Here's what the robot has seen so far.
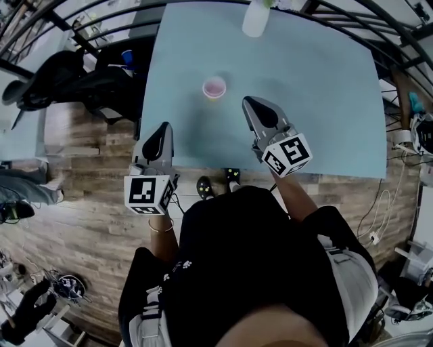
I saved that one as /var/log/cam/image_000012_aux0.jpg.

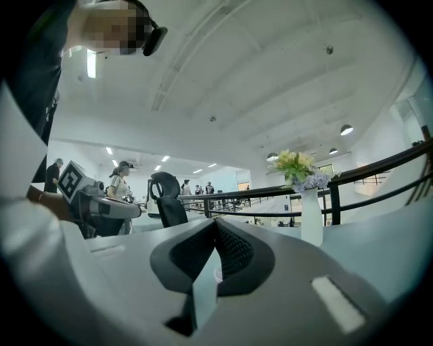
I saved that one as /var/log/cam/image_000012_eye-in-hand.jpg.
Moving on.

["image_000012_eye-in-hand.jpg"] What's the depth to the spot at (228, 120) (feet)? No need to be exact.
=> 12 ft
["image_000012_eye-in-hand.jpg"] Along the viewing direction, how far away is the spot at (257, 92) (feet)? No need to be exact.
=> 8 ft
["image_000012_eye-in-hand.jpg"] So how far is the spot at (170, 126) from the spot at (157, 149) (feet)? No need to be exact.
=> 3 ft
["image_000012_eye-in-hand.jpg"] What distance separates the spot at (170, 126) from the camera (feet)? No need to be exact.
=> 9 ft
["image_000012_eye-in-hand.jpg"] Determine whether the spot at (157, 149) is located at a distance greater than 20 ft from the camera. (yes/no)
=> no
